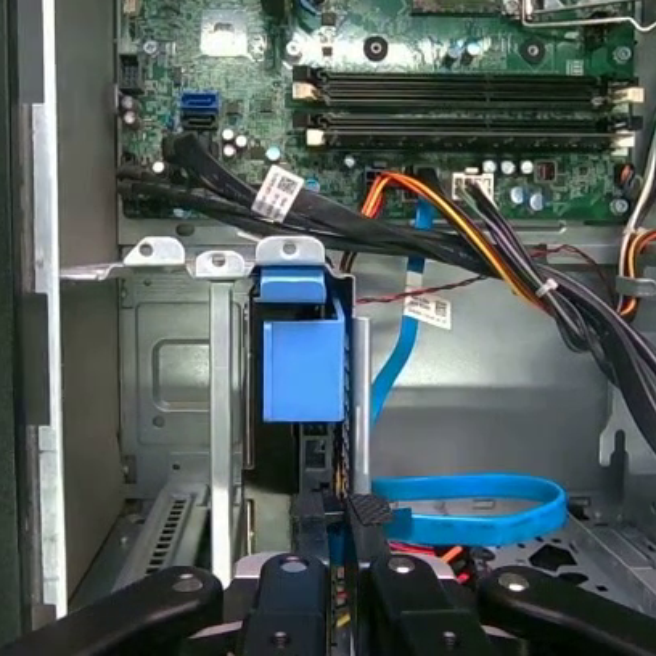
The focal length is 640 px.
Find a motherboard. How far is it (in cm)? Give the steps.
Position in the image: (333, 29)
Edges: (116, 53), (634, 53)
Size in pixels = 634 - 116 = 518 px
Actual size: about 24.5 cm
Distance = focal length * actual size / size in pixels = 640 * 24.5 / 518 = 30.3 cm
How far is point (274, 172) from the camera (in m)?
0.229
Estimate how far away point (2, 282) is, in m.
0.145
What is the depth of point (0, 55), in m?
0.143
